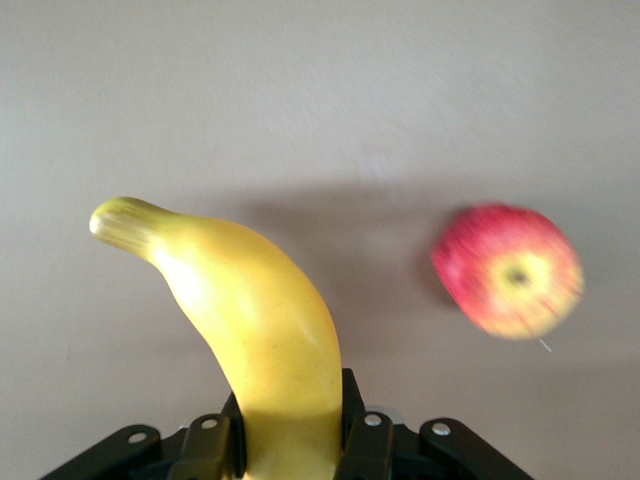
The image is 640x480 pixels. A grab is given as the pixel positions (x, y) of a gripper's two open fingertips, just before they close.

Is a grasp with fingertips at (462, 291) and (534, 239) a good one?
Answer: No

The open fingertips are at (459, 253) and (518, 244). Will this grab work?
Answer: No

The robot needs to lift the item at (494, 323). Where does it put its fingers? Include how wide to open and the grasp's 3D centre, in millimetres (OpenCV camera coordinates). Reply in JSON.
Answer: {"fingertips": [[446, 318], [544, 196]], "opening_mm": 86, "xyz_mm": [96, 9, 216]}

